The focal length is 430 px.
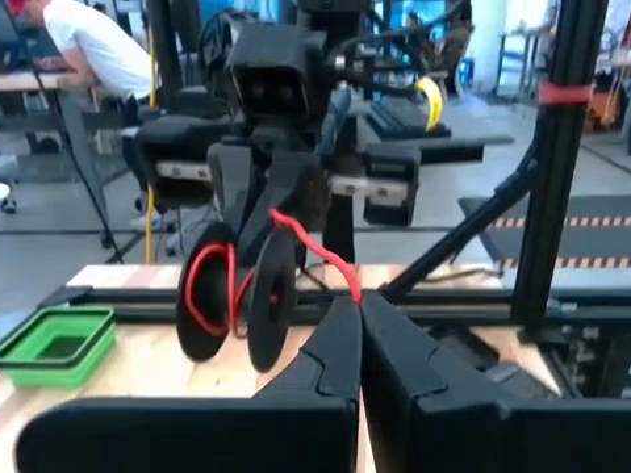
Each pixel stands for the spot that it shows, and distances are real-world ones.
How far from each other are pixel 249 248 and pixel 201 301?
0.041 meters

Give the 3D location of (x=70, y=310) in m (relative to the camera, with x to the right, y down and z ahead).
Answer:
(-0.352, 0.107, 0.612)

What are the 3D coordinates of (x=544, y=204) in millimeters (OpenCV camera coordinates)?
(282, -40, 518)

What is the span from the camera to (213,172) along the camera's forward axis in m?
0.256

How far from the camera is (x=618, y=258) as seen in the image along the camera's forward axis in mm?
2137

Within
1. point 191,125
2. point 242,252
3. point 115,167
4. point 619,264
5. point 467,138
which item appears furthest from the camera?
point 115,167

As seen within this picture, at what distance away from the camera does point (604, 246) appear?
2.259 meters

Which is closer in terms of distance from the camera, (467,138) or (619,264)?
(467,138)

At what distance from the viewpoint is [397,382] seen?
6.7 cm

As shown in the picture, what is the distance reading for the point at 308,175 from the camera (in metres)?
0.245

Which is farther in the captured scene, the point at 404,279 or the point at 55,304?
the point at 55,304

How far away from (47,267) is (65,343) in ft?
6.876

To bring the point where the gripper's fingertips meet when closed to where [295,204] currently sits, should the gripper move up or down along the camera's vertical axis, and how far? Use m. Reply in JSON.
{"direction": "up", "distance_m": 0.039}

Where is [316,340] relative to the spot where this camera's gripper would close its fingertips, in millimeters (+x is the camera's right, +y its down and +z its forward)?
(-12, -1, -32)

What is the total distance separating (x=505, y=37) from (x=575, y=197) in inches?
116.39

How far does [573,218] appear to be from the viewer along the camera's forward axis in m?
2.593

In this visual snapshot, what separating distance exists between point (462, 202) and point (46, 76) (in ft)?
8.718

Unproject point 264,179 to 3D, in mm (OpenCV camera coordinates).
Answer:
(-31, -35, 264)

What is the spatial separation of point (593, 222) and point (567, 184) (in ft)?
7.990

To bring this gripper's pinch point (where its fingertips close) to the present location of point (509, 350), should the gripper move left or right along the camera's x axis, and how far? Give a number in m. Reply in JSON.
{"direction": "right", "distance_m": 0.245}

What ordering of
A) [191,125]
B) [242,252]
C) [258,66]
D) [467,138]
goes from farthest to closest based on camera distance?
[467,138] > [191,125] > [258,66] > [242,252]

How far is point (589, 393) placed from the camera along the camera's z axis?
0.625m

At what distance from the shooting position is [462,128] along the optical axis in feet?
3.269

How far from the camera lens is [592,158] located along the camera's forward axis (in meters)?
3.701

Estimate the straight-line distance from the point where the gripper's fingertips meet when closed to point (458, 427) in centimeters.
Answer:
6.2

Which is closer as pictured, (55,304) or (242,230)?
(242,230)

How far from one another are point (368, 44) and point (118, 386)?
0.496 meters
